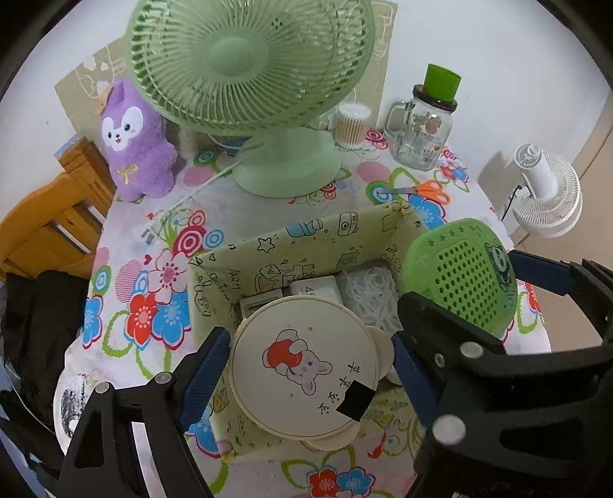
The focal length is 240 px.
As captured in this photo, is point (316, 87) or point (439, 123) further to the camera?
point (439, 123)

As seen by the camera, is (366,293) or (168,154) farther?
(168,154)

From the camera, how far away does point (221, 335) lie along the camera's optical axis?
10.1 cm

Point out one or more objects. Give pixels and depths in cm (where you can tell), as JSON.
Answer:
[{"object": "white adapter", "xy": [314, 289]}, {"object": "white remote", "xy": [261, 305]}, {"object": "pale green fabric storage box", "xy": [314, 238], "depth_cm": 18.5}, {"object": "cartoon mouse", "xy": [307, 368], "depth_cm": 10.2}, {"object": "wooden chair", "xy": [46, 226]}, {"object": "purple plush", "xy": [134, 142], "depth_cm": 23.8}]

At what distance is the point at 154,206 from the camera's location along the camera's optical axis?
0.32 meters

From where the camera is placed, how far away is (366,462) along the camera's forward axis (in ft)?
0.57

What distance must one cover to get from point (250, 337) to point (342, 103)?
39.5cm

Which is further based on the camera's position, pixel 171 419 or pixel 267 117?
pixel 267 117

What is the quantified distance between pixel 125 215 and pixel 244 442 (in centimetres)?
40.1

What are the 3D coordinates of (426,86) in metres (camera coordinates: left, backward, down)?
(-0.170, -0.232, -0.263)

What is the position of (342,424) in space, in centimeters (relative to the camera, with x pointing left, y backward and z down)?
(-1.6, -9.3, 7.4)

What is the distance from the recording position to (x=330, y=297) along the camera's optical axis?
0.22 metres

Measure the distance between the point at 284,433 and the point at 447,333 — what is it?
0.08 meters

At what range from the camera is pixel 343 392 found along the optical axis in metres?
0.10

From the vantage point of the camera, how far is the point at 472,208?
1.056 ft

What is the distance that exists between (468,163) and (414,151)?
0.40 metres

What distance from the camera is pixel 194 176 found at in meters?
0.35

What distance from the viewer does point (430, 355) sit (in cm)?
7.0
